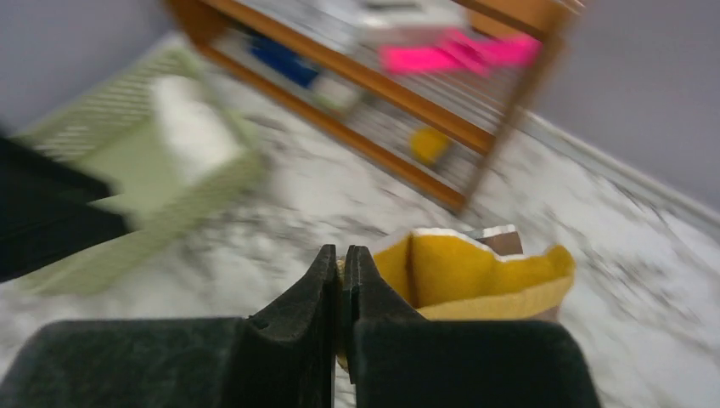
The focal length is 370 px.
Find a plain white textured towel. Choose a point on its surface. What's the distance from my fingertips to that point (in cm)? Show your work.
Where the fingertips would meet: at (345, 252), depth: about 14.9 cm
Plain white textured towel: at (199, 138), depth: about 44.9 cm
Forward = object depth - fingertip depth = 44.9 - 14.9 = 30.0 cm
Right of the fingertips: about -19.4 cm
Down from the fingertips: about -10.2 cm
Total distance = sqrt(forward^2 + right^2 + down^2) = sqrt(30.0^2 + (-19.4)^2 + (-10.2)^2) = 37.2 cm
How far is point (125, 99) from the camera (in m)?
0.50
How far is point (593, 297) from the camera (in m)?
0.41
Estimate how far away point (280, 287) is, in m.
0.44
